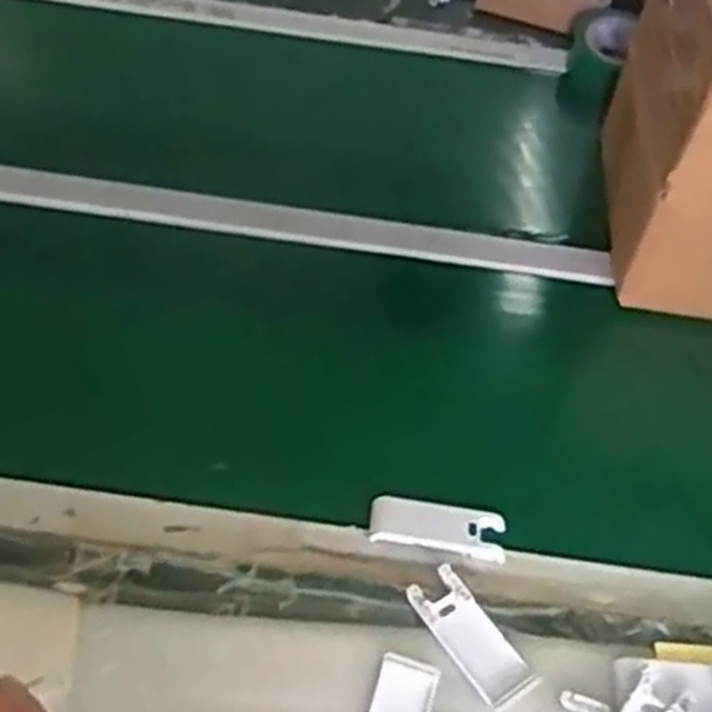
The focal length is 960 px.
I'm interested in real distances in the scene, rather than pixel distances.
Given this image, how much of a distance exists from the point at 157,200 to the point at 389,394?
300 millimetres

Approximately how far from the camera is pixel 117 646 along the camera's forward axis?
26.12 inches

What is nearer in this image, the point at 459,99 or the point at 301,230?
the point at 301,230

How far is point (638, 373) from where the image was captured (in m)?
0.910

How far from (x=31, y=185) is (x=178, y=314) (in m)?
0.203

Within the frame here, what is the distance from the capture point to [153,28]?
1.107m

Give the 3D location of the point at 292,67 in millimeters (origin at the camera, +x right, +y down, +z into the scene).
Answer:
(-75, -341, 1117)

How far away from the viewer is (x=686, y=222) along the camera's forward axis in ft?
2.749

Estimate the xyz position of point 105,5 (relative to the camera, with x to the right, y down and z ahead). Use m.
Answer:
(-0.301, -0.422, 1.137)

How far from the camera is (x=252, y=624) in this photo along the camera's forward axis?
2.246 feet

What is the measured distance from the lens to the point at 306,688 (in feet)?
2.159

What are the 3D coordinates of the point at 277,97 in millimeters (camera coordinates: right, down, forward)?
(-91, -300, 1100)

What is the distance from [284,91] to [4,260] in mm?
396

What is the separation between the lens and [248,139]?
1080 millimetres

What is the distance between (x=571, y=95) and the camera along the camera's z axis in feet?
3.757

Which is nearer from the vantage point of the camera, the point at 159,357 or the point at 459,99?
the point at 159,357

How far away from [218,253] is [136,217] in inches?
3.46

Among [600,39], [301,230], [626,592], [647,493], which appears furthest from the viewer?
[600,39]

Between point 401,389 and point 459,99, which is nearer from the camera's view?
point 401,389

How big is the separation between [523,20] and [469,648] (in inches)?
32.31

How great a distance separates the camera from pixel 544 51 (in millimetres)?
1163

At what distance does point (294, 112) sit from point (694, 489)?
60.0 centimetres

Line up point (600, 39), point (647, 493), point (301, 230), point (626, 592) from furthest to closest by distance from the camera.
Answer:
point (600, 39) → point (301, 230) → point (647, 493) → point (626, 592)
